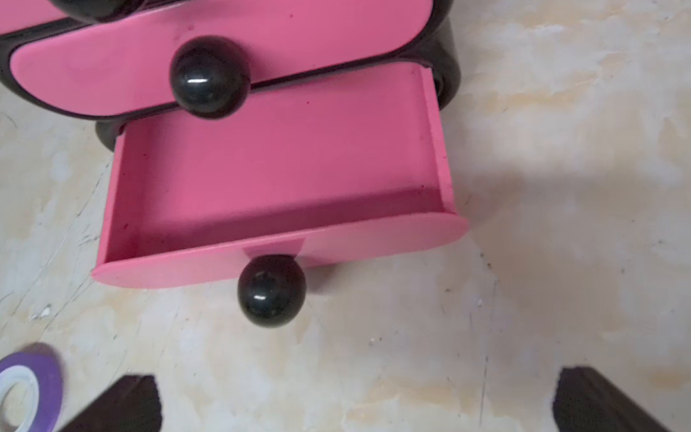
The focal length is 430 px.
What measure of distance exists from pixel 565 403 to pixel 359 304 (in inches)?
5.39

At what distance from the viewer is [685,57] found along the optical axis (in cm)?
22.0

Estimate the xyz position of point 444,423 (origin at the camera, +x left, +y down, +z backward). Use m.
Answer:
(-0.044, 0.085, -0.205)

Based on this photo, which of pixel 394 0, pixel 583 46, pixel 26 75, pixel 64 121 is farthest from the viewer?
pixel 64 121

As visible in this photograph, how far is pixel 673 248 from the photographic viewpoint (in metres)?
0.199

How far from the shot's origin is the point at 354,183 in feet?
0.747

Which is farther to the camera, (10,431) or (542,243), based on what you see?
(10,431)

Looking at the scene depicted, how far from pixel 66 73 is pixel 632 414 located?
216 millimetres

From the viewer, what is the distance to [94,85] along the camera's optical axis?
187 mm

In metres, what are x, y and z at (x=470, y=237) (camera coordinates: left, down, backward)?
(-0.064, 0.009, -0.224)

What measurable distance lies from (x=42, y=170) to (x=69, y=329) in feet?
0.387

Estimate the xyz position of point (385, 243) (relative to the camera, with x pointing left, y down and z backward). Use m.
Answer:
(-0.019, 0.011, -0.206)

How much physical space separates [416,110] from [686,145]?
0.133m

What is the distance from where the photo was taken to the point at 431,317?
0.718 ft

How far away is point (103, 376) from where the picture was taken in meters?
0.256

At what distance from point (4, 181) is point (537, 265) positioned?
0.364 m

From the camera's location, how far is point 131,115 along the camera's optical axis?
212mm

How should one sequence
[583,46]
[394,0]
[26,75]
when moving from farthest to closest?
1. [583,46]
2. [26,75]
3. [394,0]

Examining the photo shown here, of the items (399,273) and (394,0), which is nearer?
(394,0)

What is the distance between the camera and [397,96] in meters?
0.233

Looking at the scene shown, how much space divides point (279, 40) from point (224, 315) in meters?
0.145

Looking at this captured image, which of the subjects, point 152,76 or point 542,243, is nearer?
point 152,76

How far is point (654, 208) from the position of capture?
0.674 ft
